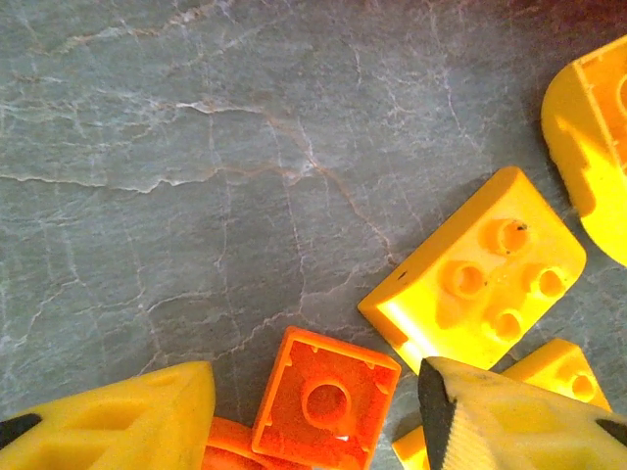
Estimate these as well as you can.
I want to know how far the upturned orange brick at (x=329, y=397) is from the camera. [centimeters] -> The camera is 10.3cm from the upturned orange brick at (x=329, y=397).
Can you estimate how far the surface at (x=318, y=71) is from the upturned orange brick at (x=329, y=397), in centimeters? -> Approximately 9.2cm.
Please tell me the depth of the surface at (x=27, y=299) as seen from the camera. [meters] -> 0.103m from the camera.
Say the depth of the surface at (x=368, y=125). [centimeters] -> I'd say 11.5cm.
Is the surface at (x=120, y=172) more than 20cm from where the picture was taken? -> Nope.
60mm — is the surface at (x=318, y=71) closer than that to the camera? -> Nope.
